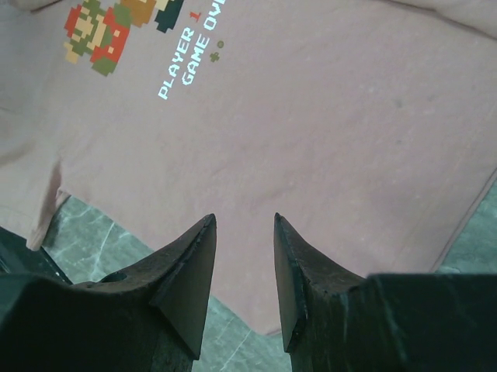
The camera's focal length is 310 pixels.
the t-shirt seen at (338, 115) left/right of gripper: right
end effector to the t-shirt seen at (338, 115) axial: 144 millimetres
